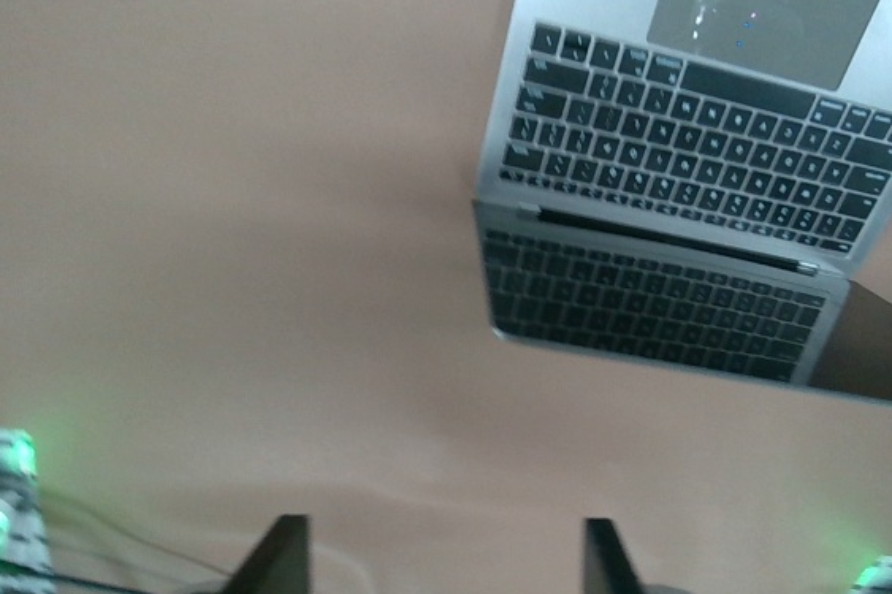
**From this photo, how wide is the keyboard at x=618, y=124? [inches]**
approximately 4.0 inches

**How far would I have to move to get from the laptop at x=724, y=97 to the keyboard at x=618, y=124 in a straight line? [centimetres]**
approximately 7.1 centimetres

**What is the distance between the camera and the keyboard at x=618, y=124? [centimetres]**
approximately 40.2 centimetres

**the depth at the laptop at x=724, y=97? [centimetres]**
approximately 39.7 centimetres

